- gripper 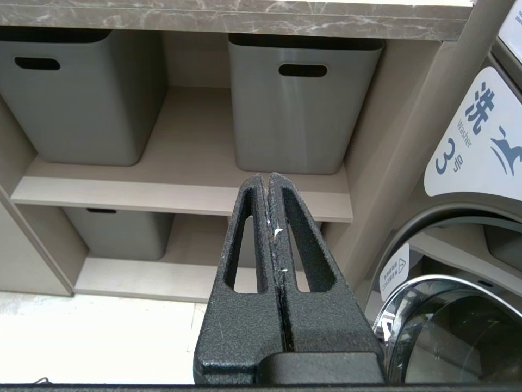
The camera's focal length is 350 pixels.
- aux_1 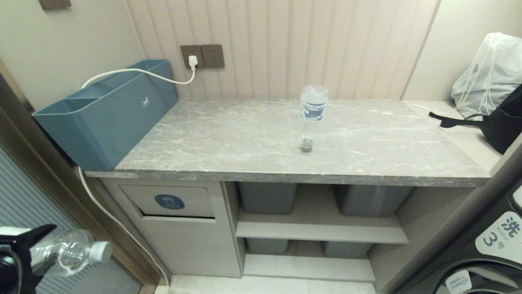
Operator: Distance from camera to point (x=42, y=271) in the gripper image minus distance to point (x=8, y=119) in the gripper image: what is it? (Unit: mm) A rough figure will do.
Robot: 207
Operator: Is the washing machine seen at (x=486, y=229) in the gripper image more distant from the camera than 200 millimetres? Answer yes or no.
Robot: yes
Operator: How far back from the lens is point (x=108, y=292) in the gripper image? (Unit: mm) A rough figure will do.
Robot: 1015
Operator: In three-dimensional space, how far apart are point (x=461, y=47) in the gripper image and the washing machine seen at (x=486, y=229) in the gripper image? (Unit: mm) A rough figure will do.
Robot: 205
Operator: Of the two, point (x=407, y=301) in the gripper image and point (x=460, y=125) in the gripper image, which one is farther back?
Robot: point (x=407, y=301) in the gripper image
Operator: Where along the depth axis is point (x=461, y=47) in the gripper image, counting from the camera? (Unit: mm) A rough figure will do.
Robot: 412
